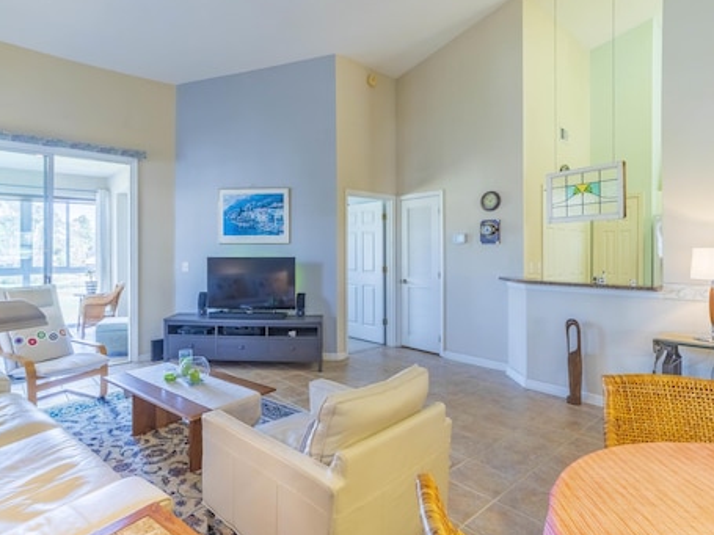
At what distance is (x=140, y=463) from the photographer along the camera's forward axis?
2.37 m

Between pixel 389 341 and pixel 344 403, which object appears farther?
pixel 389 341

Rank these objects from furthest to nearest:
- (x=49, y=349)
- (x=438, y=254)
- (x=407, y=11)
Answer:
(x=438, y=254) → (x=407, y=11) → (x=49, y=349)

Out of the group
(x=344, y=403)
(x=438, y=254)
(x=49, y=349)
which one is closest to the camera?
(x=344, y=403)

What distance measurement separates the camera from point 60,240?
4.35 meters

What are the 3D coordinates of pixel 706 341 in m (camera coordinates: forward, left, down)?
(3.26, -2.39, 0.53)

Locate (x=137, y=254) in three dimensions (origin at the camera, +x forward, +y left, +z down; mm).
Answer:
(4777, 2670, -147)

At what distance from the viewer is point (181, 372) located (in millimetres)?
2884

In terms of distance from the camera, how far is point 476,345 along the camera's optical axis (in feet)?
16.9

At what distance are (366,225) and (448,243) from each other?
1271 mm

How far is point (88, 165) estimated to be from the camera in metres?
4.61

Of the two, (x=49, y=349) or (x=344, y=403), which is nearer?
(x=344, y=403)

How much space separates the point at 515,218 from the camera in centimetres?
483

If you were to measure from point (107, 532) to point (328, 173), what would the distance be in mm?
4437

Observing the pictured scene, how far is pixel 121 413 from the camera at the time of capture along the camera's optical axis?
3077 mm

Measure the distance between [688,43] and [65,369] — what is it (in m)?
5.48

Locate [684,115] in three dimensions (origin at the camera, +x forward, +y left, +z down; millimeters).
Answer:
(3661, -2468, -1149)

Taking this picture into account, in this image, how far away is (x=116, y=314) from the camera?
545cm

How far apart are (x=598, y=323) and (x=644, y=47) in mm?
4262

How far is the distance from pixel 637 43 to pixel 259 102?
196 inches

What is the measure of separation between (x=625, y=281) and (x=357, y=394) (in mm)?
5892

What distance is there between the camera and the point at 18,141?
12.5 feet
